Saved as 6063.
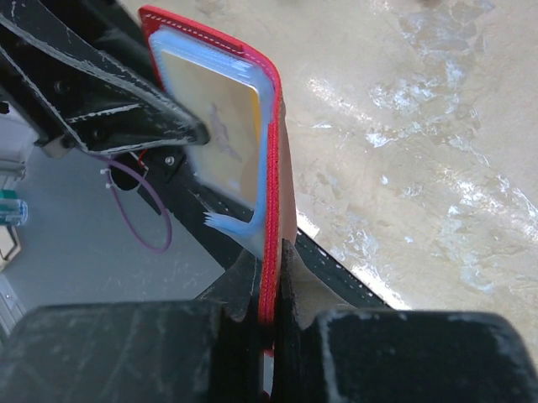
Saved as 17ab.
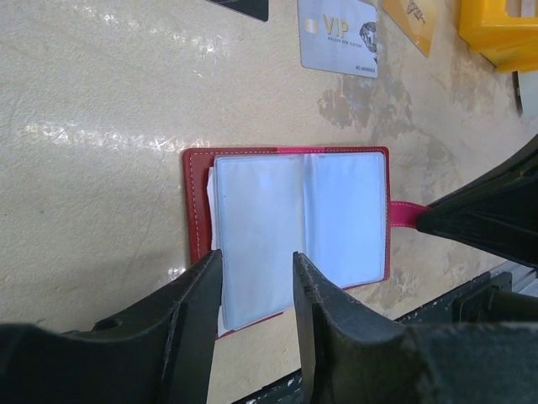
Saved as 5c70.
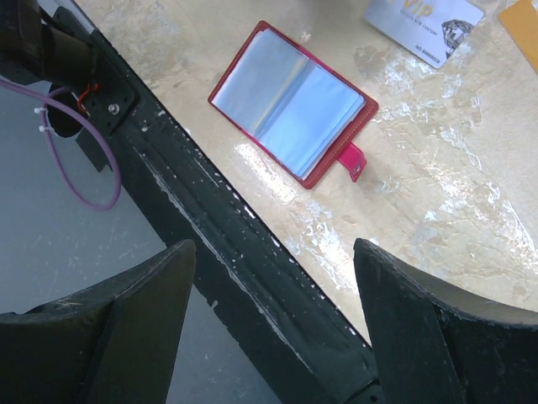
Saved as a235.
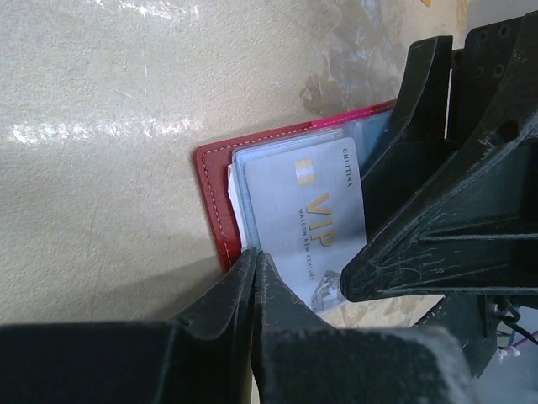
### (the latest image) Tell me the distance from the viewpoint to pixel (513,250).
13.3 cm

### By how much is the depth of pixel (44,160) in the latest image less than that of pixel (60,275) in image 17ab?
3.3 cm

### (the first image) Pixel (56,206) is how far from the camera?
63.2 cm

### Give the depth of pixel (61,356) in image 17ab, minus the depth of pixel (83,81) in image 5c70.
-37.8 cm

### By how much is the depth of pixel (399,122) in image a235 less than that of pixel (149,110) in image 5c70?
24.3 cm

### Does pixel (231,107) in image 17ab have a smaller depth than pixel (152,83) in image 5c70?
yes

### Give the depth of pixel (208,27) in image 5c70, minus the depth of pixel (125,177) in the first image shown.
-17.7 cm

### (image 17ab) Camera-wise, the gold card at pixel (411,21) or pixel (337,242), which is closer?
pixel (337,242)

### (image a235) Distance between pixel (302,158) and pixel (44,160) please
9.5 cm

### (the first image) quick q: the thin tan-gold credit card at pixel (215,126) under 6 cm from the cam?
no

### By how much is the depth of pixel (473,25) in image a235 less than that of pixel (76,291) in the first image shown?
28.6 cm

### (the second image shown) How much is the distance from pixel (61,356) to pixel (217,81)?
15.8 cm

